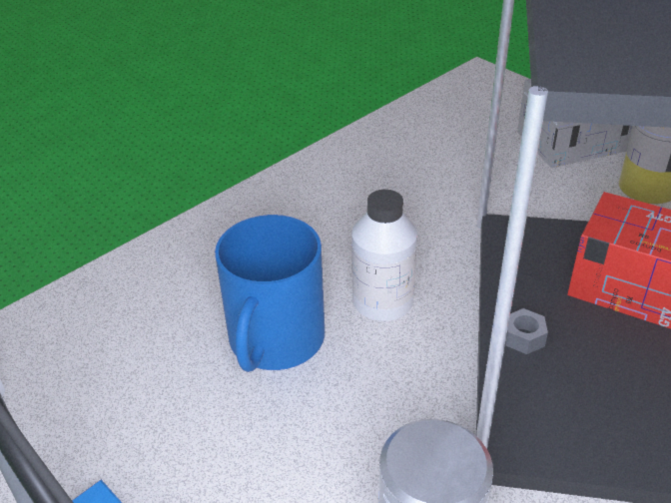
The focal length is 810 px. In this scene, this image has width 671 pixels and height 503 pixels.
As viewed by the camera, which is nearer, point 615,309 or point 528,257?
point 615,309

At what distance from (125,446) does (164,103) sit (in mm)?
1775

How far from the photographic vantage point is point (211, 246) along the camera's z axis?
81.3cm

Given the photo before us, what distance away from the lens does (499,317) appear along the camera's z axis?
0.482 m

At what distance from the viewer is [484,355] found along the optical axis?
0.674 metres

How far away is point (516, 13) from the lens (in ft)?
8.684

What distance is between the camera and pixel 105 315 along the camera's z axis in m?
0.741

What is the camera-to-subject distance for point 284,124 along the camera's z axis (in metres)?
2.177

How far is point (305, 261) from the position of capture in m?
0.704

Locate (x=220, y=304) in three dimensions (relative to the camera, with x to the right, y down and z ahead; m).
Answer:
(-0.108, 0.050, 0.749)

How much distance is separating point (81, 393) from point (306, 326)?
19.8 centimetres

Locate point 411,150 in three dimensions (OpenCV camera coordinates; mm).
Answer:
(88, -117, 934)

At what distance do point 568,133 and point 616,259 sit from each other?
0.239 m

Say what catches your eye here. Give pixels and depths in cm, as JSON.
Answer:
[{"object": "bottle", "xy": [383, 258], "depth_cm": 68.0}, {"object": "mug", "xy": [276, 303], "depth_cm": 63.6}, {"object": "nut", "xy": [527, 323], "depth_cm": 69.0}, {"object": "box", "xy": [661, 265], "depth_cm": 66.0}]

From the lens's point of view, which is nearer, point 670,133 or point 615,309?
point 615,309

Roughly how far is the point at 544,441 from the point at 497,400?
1.90 inches

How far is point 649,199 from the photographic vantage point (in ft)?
2.774
